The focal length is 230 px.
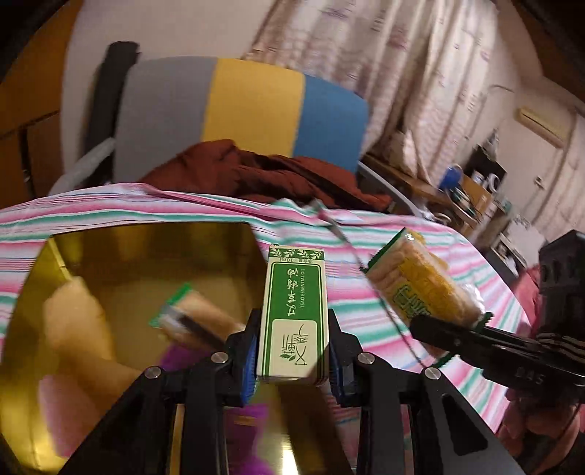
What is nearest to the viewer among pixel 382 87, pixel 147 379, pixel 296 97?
pixel 147 379

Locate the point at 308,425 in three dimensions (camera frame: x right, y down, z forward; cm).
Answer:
(1.5, 14.5, 15.1)

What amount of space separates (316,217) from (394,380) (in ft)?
1.204

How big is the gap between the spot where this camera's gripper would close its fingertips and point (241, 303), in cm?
11.9

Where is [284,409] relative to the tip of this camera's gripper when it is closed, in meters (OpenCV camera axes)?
(-0.005, 0.097, 0.030)

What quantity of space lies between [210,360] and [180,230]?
194 mm

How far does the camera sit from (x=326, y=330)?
0.096m

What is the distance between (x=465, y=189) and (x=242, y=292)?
2417mm

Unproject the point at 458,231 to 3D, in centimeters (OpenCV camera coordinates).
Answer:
(163.7, -23.5, 174.1)

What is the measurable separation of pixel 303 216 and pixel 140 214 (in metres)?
0.281

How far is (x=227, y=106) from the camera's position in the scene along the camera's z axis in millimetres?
692

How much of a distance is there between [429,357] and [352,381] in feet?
0.785

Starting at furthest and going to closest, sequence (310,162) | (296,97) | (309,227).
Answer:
(296,97) → (310,162) → (309,227)

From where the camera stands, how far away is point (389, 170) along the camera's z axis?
1.083m

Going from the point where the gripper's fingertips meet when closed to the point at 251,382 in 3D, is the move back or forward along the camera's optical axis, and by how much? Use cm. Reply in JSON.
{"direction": "back", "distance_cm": 5.4}

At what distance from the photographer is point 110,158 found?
2.015 feet

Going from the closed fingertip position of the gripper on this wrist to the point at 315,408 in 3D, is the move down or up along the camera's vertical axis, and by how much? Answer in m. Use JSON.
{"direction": "down", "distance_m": 0.080}

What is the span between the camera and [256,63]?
2.145 feet

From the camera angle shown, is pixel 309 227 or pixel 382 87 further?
pixel 382 87

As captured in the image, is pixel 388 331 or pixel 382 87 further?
pixel 382 87

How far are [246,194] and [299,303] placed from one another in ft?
1.436

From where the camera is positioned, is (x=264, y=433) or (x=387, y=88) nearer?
(x=264, y=433)

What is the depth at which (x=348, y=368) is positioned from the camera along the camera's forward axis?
2.97 inches

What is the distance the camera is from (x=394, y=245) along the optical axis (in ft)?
0.548

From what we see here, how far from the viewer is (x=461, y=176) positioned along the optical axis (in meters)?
1.600

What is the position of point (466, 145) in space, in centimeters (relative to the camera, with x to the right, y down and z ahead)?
(172.4, -107.6, 149.9)

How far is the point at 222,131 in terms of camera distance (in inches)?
29.02
